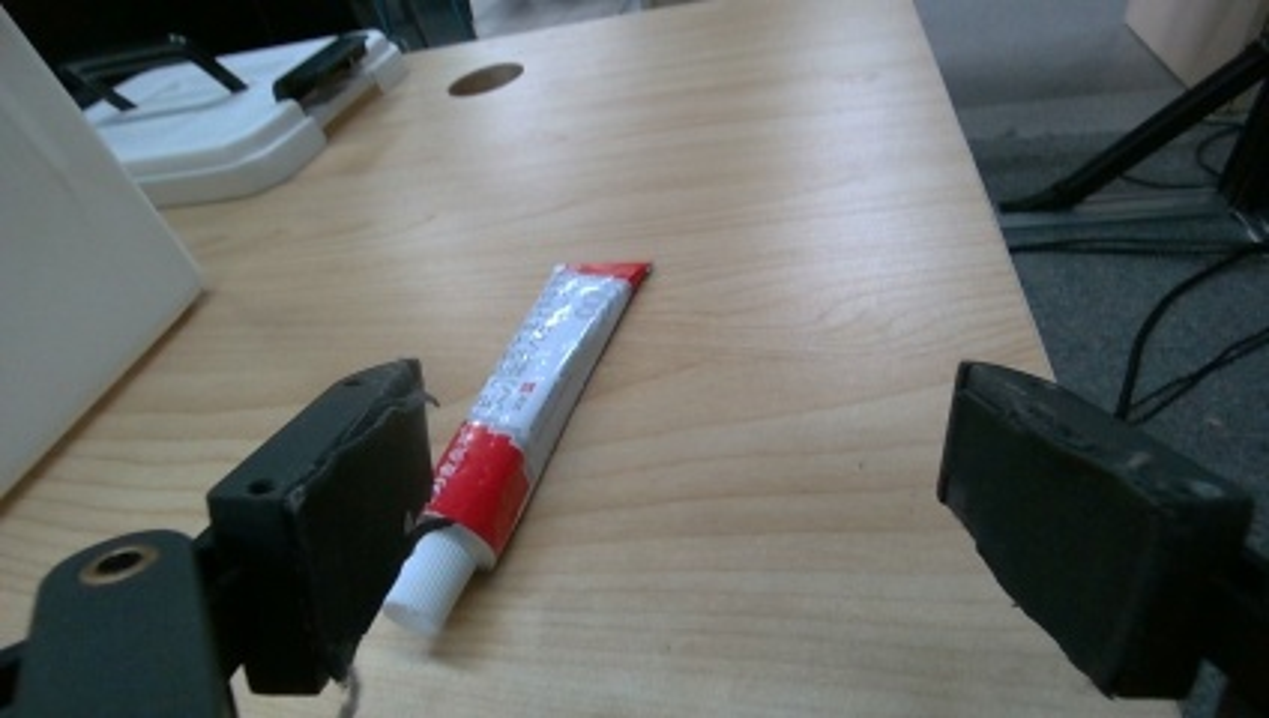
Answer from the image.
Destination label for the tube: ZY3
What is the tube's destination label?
ZY3
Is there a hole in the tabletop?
Yes, there is a hole near the far edge of the tabletop.
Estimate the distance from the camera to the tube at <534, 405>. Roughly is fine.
About 16 centimeters.
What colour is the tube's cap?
The tube's cap is white.
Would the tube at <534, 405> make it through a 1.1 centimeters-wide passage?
No.
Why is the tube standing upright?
It isn't; it's lying down.
